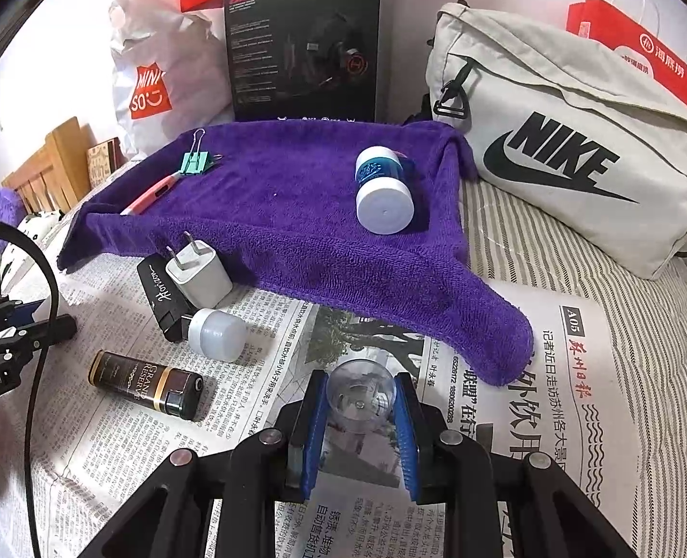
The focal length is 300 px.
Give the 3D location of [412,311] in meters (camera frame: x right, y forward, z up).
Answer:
(0.032, 0.135, -0.015)

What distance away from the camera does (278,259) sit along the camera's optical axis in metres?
0.145

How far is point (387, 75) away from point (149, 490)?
1.540ft

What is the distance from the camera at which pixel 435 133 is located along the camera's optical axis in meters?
0.252

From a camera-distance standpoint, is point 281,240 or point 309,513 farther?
point 281,240

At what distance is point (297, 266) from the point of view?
0.472ft

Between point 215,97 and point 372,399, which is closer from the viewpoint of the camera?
point 372,399

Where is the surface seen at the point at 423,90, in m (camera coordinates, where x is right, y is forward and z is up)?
(0.113, 0.367, 0.284)

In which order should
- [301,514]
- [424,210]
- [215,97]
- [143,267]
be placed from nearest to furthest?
[301,514] < [143,267] < [424,210] < [215,97]

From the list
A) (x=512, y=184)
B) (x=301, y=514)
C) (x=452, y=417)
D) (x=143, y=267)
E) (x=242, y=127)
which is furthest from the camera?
(x=242, y=127)

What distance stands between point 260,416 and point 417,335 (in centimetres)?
8.3

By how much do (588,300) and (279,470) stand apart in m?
0.192

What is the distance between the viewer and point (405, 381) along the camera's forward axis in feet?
0.350

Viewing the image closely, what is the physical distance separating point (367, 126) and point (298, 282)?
0.209m

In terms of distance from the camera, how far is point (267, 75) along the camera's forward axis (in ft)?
1.058

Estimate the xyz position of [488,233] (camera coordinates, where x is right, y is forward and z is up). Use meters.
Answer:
(0.109, 0.205, 0.036)

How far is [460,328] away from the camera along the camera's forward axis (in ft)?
0.402

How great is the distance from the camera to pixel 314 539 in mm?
76

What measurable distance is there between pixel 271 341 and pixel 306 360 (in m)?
0.022

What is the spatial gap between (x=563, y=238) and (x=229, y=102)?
1.524ft

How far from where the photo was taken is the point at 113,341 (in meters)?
0.143

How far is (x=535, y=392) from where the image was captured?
0.364 ft

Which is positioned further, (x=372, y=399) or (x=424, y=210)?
(x=424, y=210)
